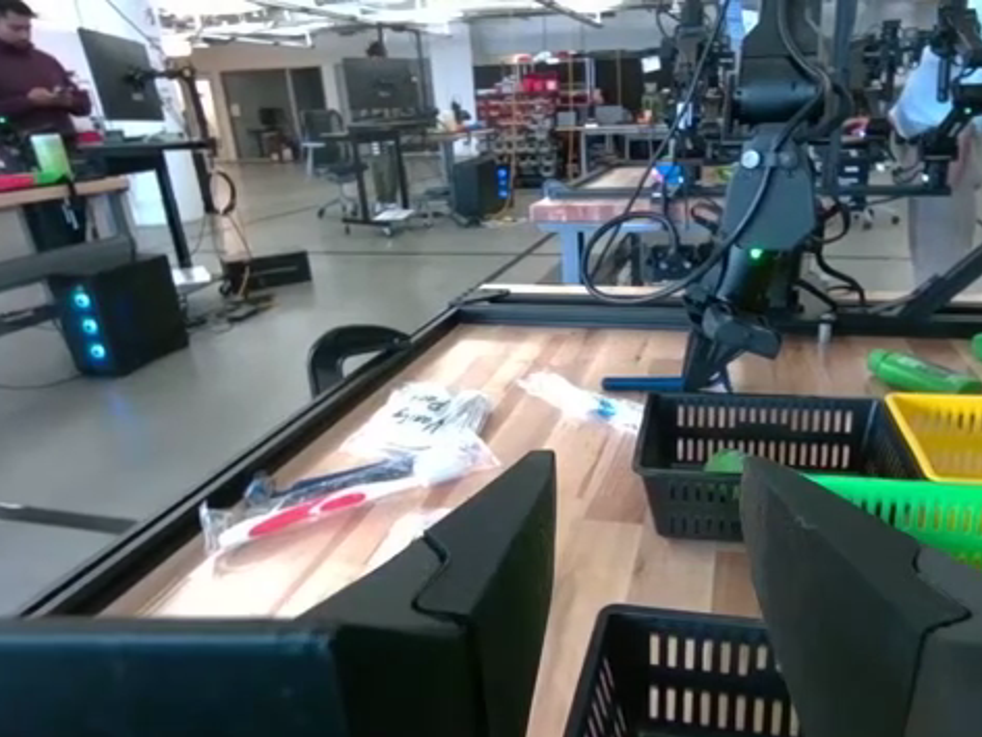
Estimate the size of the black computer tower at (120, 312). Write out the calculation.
Real size ≈ 43.7 cm
Opposite edges: (109, 267), (134, 368)
Apparent size = √((134 - 109)² + (368 - 267)²) = 104 px
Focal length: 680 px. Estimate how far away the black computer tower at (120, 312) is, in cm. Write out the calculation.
Distance from the camera = focal length · real size / apparent size = 680 · 43.7 / 104 = 285.7 cm
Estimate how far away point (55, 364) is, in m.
3.045
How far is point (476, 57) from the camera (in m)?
4.358
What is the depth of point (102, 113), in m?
3.148
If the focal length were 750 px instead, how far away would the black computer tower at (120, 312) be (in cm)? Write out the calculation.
Distance from the camera = focal length · real size / apparent size = 750 · 43.7 / 104 = 315.1 cm
